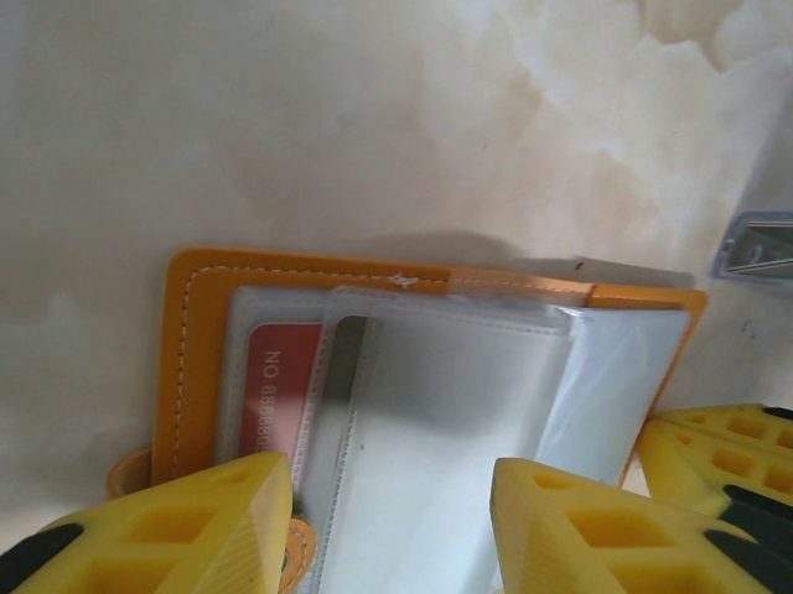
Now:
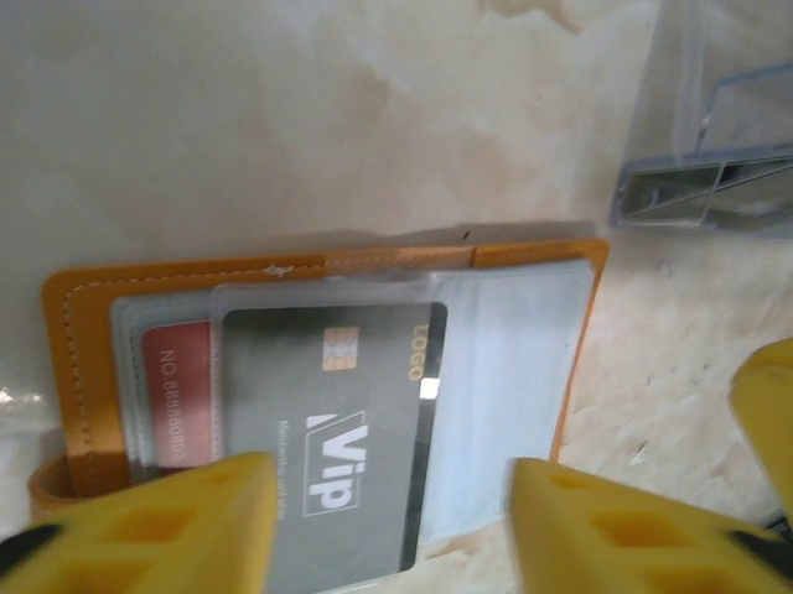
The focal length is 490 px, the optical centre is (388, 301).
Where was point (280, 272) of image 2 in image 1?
[405, 283]
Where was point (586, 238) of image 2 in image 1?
[687, 289]
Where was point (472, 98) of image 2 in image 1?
[614, 123]
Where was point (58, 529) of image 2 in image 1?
on the gripper
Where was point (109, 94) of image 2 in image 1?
[273, 59]
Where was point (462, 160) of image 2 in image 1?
[592, 187]
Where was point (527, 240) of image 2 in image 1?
[633, 280]
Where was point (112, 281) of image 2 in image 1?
[236, 265]
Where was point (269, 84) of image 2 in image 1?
[430, 76]
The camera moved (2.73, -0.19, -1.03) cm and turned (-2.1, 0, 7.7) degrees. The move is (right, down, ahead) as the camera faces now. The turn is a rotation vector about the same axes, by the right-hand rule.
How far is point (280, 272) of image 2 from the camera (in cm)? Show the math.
Match in image 1: (405, 283)
Lens distortion: small
Without the rotation = (405, 283) rotated by (2.1, 0, -7.7) degrees = (401, 263)
Parallax in x = 401 - 280 = 121 px
Pixels from centre = 401 - 388 = 13 px
Depth = (focal length * move right - pixels from centre * move ahead) / parallax = (490 * 2.73 - 13 * (-1.03)) / 121 = (1337.7 - (-13.39)) / 121 = 1351.09 / 121 = 11.2 cm
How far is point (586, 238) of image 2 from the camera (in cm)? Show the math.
Match in image 1: (687, 289)
Lens distortion: small
Without the rotation = (687, 289) rotated by (2.1, 0, -7.7) degrees = (682, 231)
Parallax in x = 682 - 586 = 96 px
Pixels from centre = 682 - 388 = 294 px
Depth = (focal length * move right - pixels from centre * move ahead) / parallax = (490 * 2.73 - 294 * (-1.03)) / 96 = (1337.7 - (-302.82)) / 96 = 1640.52 / 96 = 17.1 cm
